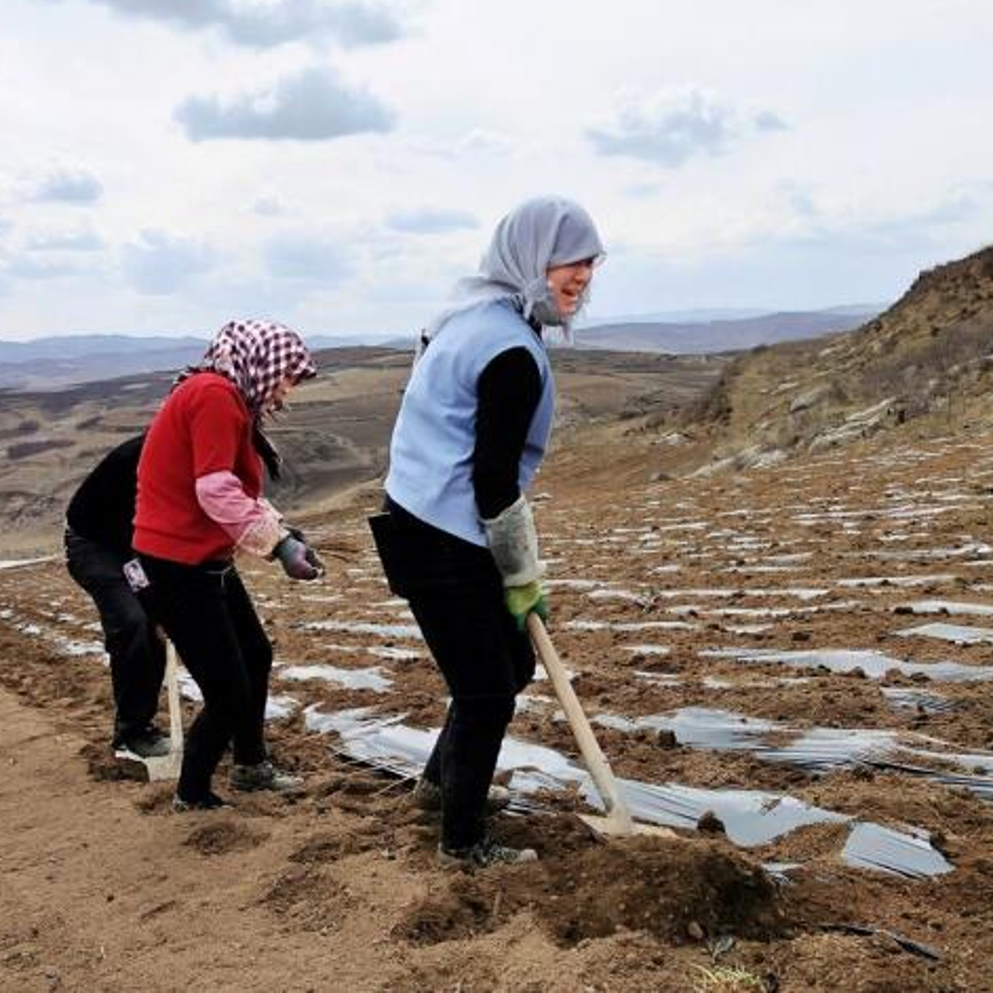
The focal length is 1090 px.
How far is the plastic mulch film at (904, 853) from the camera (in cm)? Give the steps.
Edge pixels: (844, 844), (952, 867)
Actual size ≈ 26.8 cm
Apparent size = √((952 - 844)² + (867 - 844)²) = 110 px
Distance = focal length · actual size / apparent size = 1090 · 26.8 / 110 = 265.6 cm
